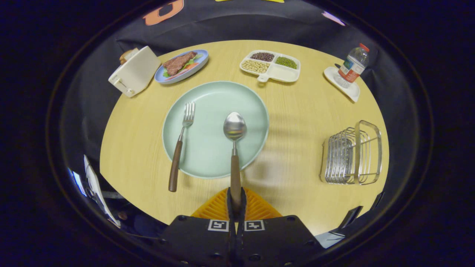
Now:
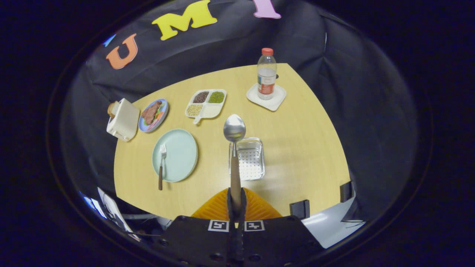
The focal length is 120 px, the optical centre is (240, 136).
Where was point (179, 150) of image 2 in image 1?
[223, 116]
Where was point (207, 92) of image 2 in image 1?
[272, 55]
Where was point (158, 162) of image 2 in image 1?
[175, 131]
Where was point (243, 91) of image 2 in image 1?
[317, 69]
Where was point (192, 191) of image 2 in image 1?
hidden
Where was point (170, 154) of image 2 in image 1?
[200, 119]
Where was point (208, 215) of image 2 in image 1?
on the gripper
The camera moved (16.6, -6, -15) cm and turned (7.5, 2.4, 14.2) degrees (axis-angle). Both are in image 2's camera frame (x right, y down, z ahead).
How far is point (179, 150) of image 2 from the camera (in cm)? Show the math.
Match in image 1: (223, 116)
Lens distortion: too large to triangulate
Depth ~ 37.9 cm
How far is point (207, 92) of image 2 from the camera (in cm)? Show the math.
Match in image 1: (272, 55)
Lens distortion: too large to triangulate
Depth ~ 48.1 cm
